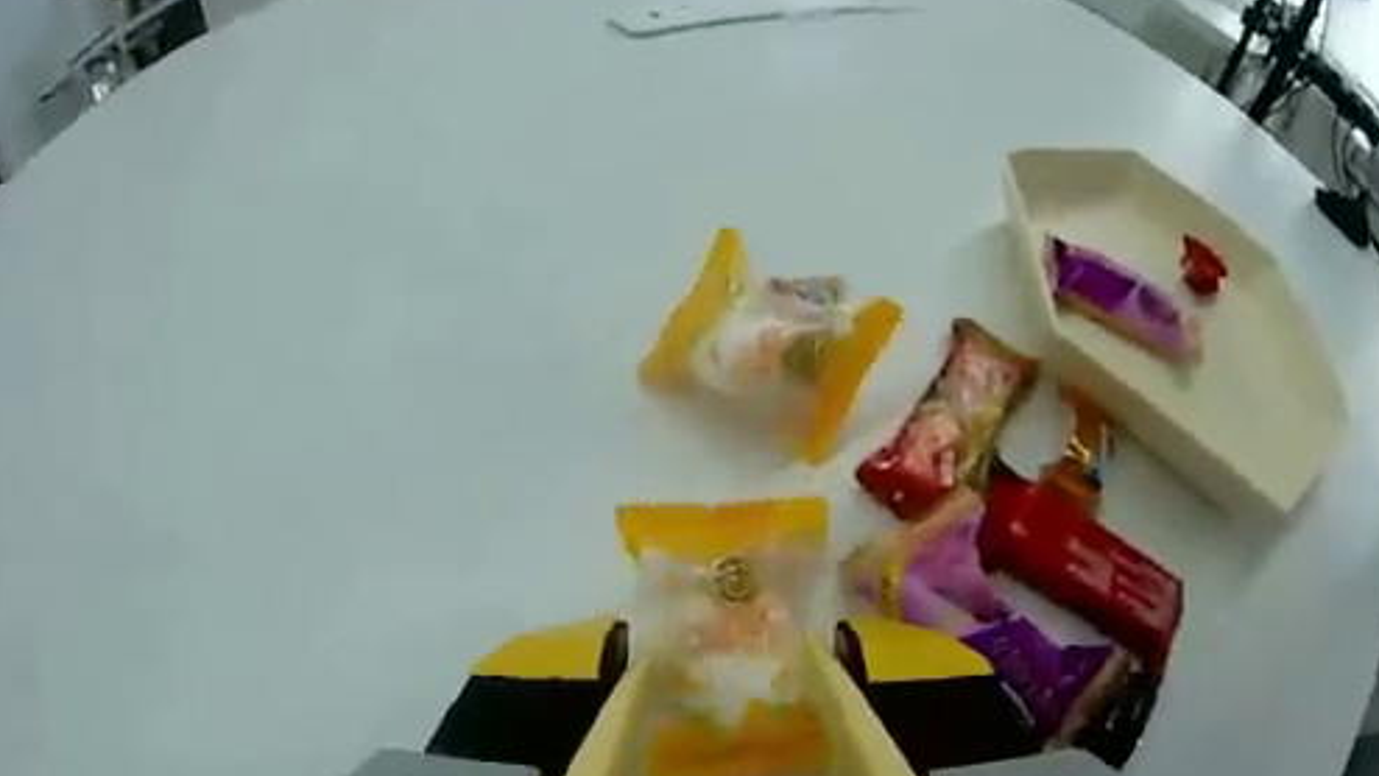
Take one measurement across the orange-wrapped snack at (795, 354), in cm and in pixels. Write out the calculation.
Real size ≈ 5.6 cm
Edge pixels: (684, 301), (858, 385)
Apparent size = √((858 - 684)² + (385 - 301)²) = 193 px
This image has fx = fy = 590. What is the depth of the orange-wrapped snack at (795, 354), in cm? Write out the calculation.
Distance from the camera = focal length · real size / apparent size = 590 · 5.6 / 193 = 17.1 cm
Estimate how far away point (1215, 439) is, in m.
0.182
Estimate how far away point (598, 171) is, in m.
0.256
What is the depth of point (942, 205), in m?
0.260
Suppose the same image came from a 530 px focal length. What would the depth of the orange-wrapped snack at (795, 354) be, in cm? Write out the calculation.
Distance from the camera = focal length · real size / apparent size = 530 · 5.6 / 193 = 15.4 cm
